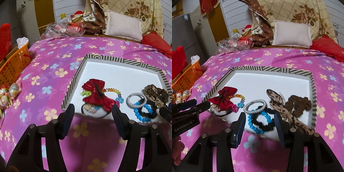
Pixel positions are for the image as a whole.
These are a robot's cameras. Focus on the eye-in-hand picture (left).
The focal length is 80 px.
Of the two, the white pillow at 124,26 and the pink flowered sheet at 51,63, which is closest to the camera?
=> pink flowered sheet
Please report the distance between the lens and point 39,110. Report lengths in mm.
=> 205
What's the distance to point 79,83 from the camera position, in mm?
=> 254
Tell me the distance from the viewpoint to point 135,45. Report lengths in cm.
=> 43.5
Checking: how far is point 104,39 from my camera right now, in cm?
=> 50.0
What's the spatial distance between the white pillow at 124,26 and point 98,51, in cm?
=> 58.0
